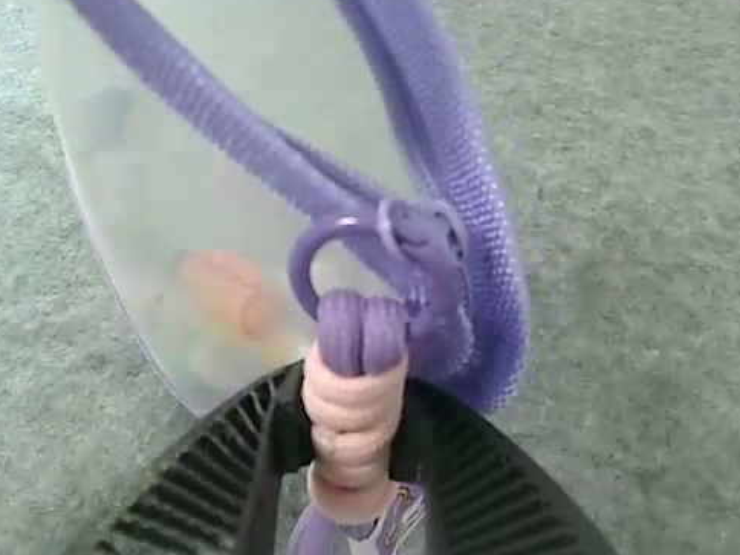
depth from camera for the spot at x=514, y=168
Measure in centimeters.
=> 32.5 centimeters
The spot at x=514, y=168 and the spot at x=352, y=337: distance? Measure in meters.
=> 0.238 meters
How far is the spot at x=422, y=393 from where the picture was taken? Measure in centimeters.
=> 12.0 centimeters
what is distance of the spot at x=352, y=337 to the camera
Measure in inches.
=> 4.2 inches
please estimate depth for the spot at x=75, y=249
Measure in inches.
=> 13.0 inches
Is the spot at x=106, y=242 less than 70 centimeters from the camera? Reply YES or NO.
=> YES
